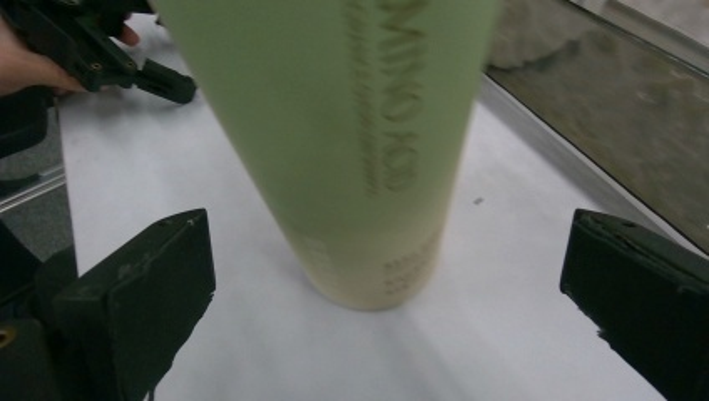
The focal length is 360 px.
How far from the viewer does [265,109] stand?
2.97 inches

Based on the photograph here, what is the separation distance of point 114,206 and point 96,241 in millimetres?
26

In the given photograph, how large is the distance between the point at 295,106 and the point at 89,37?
0.848ft

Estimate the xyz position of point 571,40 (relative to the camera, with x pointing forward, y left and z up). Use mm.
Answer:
(194, -117, 86)

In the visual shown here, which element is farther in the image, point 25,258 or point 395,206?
point 25,258

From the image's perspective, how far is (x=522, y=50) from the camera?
0.228 metres

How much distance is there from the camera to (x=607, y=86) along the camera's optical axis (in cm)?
18.7

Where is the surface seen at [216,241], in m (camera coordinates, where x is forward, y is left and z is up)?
(0.222, 0.084, -0.025)

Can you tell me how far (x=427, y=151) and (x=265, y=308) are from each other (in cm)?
14.2

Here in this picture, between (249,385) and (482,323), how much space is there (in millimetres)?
118

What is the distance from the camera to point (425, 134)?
3.41 inches

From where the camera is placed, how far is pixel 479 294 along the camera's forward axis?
0.616 feet

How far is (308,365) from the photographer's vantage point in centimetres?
17.8

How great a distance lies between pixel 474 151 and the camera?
0.781ft

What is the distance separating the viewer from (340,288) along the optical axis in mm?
164

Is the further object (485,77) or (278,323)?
(485,77)

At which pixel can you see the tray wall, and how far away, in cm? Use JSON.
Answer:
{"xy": [602, 101], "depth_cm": 19.4}

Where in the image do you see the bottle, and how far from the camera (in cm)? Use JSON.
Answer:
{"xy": [360, 142], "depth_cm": 8.1}

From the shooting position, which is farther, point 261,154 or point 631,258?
point 261,154
